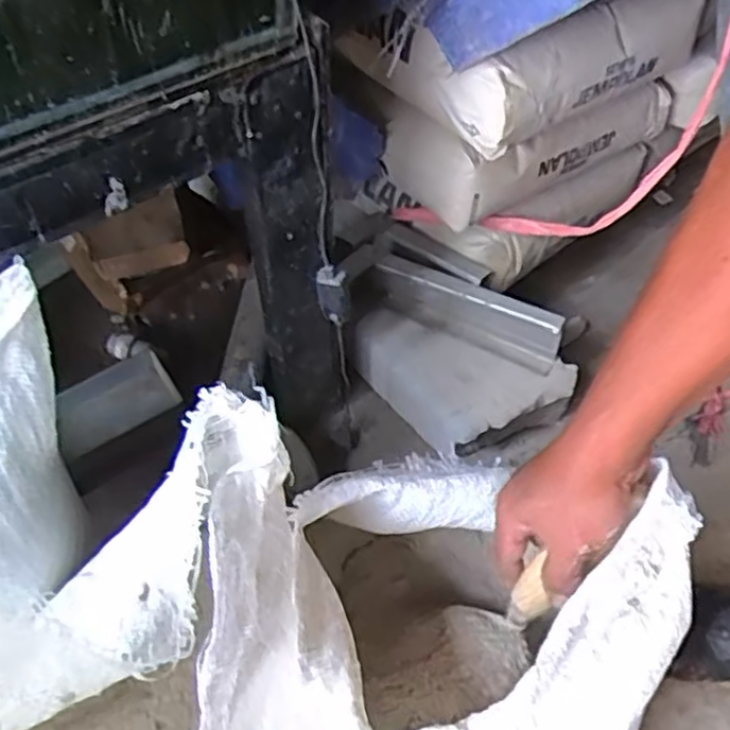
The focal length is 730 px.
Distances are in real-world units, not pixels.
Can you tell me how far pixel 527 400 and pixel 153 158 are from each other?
54.9cm

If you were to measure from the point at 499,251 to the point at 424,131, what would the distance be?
0.662ft

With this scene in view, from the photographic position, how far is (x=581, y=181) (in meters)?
1.024

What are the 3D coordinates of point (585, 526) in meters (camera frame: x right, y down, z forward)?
(0.136, 0.100, 0.448)

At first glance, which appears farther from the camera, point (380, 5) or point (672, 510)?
point (380, 5)

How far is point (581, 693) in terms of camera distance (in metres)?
0.424

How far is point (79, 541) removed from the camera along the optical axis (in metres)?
0.576

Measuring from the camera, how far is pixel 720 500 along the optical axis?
3.023 feet

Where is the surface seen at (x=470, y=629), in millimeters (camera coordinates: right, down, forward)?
(80, 201, 551)

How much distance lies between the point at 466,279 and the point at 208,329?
14.14 inches

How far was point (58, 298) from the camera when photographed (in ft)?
3.109

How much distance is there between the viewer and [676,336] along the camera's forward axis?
0.388 m

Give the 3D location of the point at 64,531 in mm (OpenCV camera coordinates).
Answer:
(-233, 129, 562)

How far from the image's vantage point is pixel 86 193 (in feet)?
1.837

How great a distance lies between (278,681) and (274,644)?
0.026m

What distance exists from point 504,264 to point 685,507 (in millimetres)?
565

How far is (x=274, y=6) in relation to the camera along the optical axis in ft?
1.850

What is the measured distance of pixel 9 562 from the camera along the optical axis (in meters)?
0.516

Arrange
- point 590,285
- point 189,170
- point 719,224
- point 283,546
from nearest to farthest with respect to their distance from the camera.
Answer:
point 719,224 < point 283,546 < point 189,170 < point 590,285

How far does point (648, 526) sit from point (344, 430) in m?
0.603

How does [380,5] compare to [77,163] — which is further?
[380,5]

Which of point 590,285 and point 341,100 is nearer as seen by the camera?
point 341,100

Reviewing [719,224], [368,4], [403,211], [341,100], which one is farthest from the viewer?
[403,211]
